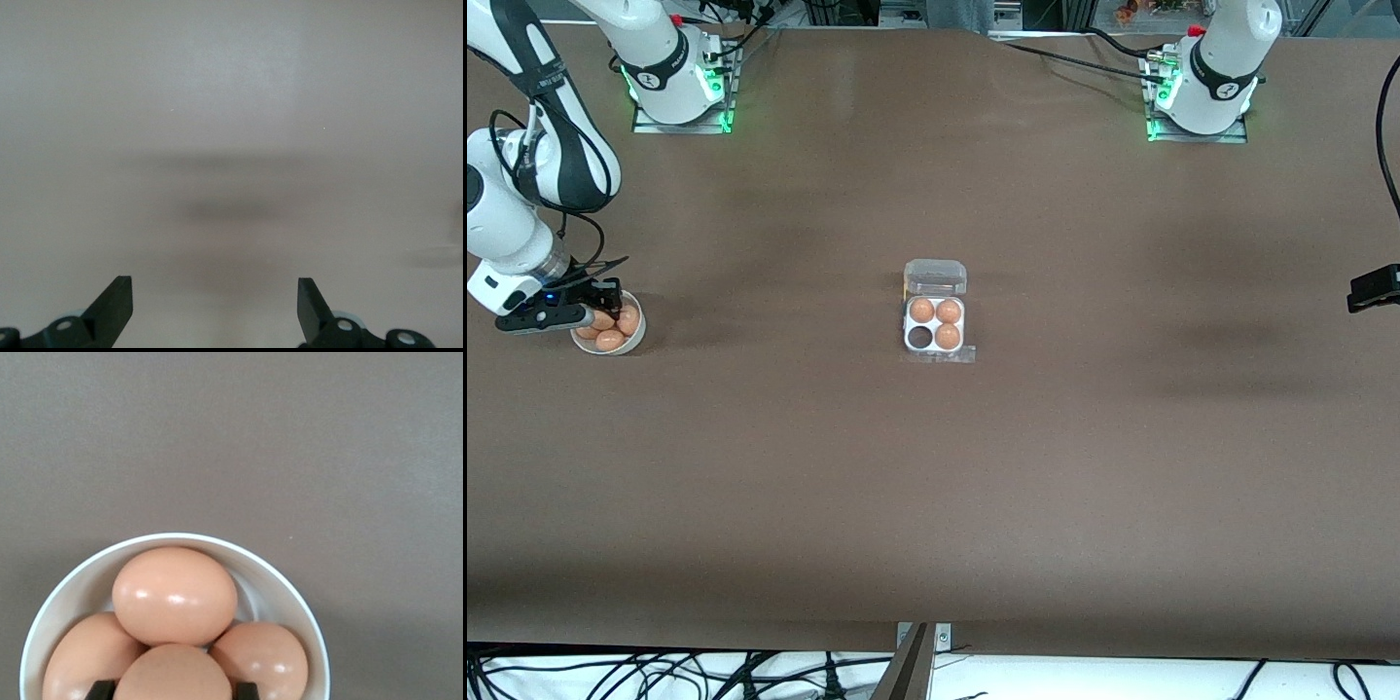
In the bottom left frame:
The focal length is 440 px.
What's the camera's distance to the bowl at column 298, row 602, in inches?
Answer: 6.7 in
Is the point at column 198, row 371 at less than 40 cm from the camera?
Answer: yes
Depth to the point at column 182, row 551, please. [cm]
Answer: 16.5 cm
